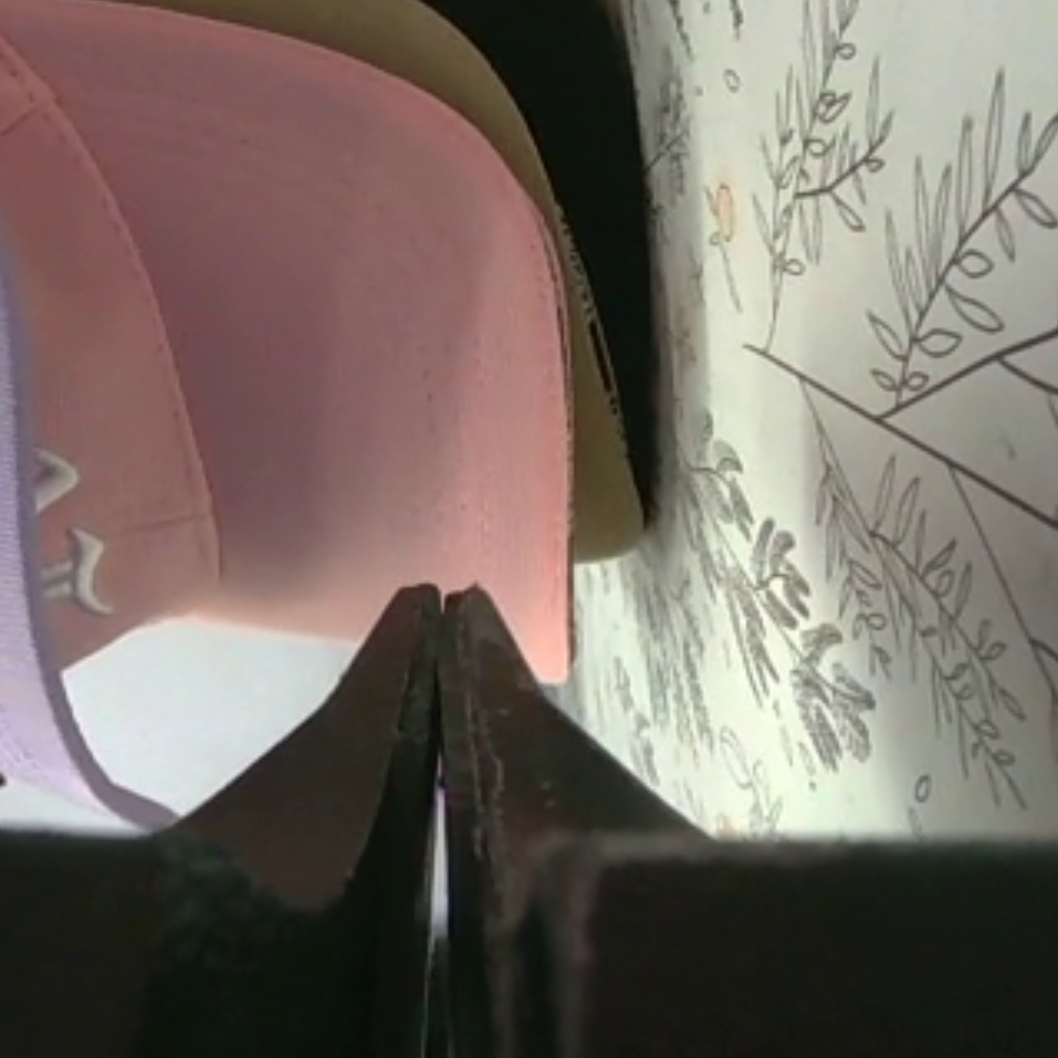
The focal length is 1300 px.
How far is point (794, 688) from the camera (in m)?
0.17
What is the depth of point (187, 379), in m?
0.24
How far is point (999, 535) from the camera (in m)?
0.10
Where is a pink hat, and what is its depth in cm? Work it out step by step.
Pixel: (286, 280)
Edges: (116, 636), (133, 6)
Size in the image = √((133 - 116)² + (636 - 6)²) = 630 px
True size ≈ 12.0 cm
Depth = focal length · true size / size in the image = 1300 · 12.0 / 630 = 24.8 cm
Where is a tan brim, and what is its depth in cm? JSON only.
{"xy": [339, 11], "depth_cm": 23.1}
